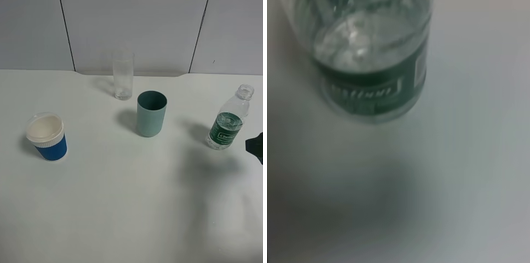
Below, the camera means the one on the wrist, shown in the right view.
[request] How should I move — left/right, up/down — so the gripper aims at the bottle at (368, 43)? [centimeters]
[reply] 1.3 centimeters left, 4.3 centimeters up
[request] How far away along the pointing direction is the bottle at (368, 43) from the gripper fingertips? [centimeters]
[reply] 6.3 centimeters
